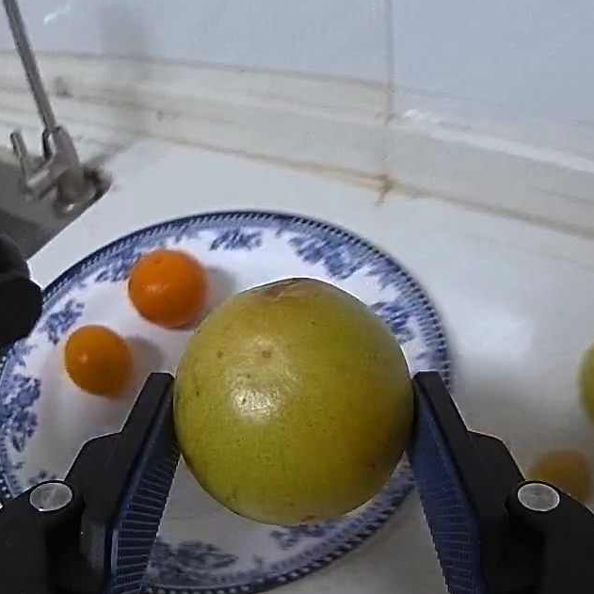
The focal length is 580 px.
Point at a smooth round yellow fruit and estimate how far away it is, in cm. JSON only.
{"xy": [292, 387], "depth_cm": 9.5}
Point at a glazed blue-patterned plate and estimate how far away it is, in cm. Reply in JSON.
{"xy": [40, 416], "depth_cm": 24.5}
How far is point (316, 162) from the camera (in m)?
0.388
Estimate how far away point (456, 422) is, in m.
0.096
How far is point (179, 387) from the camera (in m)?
0.108
